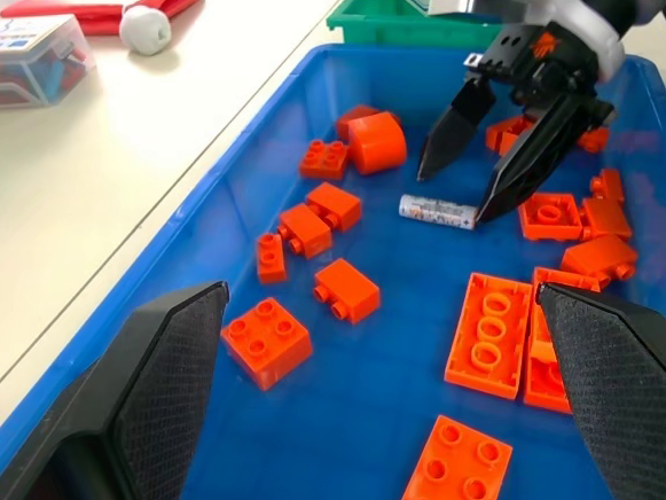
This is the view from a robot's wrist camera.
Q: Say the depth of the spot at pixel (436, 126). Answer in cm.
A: 28.0cm
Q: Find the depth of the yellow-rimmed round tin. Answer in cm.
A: Not in this picture
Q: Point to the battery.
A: (436, 210)
